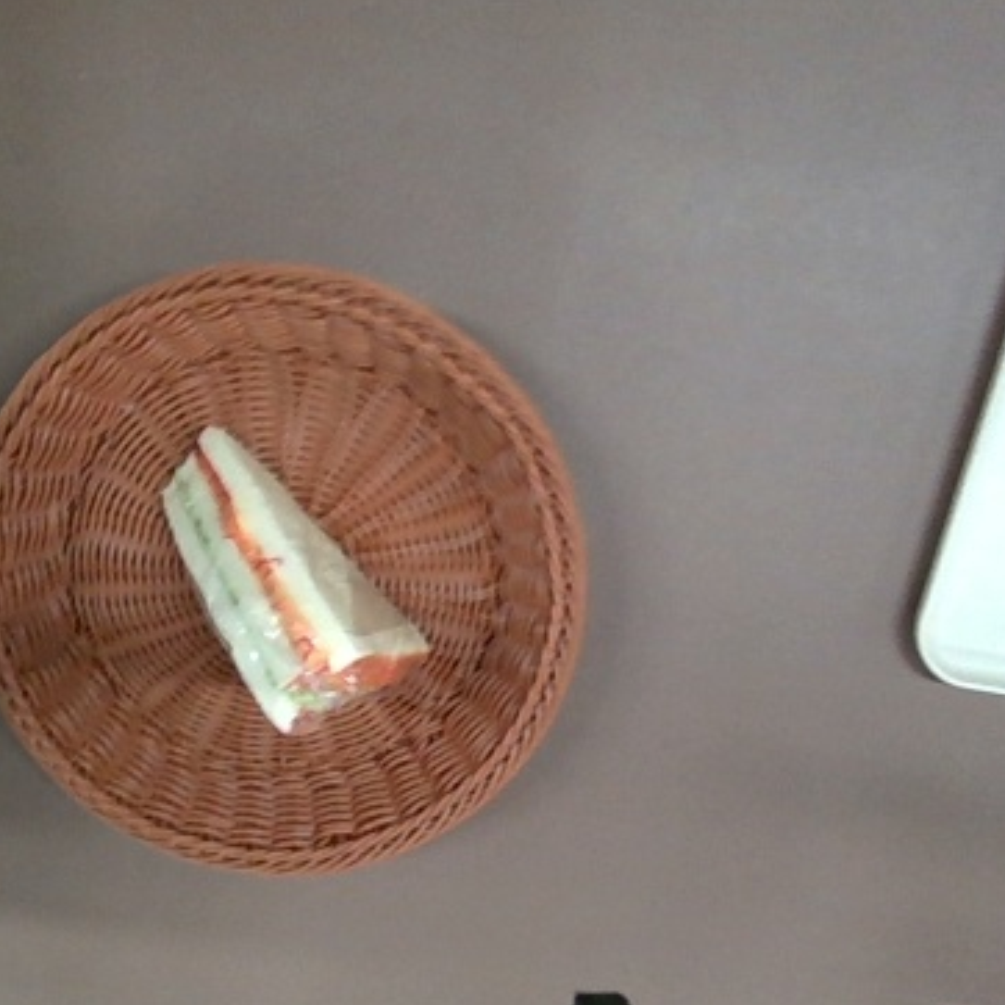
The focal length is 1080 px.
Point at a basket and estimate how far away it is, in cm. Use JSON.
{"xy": [467, 390], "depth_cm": 47.3}
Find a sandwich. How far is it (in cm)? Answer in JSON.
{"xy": [290, 587], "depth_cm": 45.3}
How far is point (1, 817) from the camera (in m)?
0.607
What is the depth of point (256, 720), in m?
0.569
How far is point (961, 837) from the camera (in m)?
0.597
